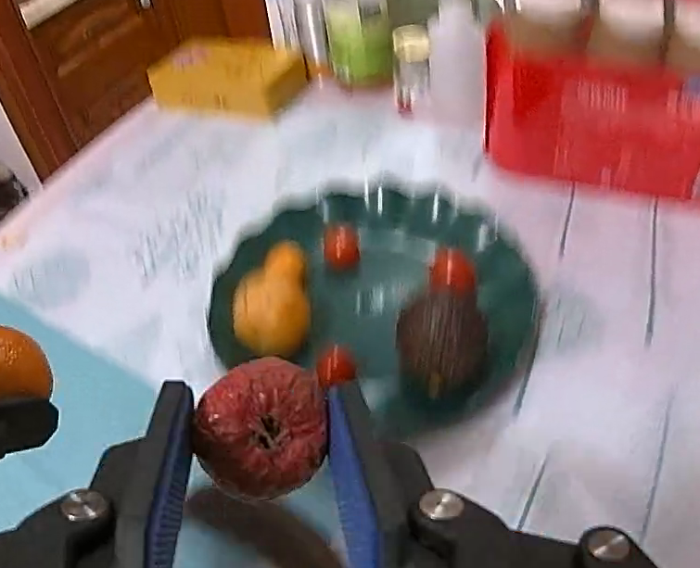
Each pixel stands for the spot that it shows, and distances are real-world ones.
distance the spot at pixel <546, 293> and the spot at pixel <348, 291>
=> 0.154 m
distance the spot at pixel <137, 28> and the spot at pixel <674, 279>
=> 1.556 m
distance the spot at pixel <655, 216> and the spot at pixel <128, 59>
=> 1.476 m
